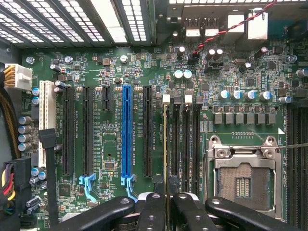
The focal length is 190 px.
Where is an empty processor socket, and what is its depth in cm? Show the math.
Location: (243, 180)
Opposite edges: (206, 176), (281, 178)
Size in pixels = √((281 − 206)² + (178 − 176)²) = 75 px
Actual size ≈ 7.5 cm
Depth = focal length × actual size ÷ size in pixels = 190 × 7.5 ÷ 75 = 19.0 cm
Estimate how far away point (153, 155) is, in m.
0.194
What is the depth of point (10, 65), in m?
0.175
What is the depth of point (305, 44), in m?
0.190
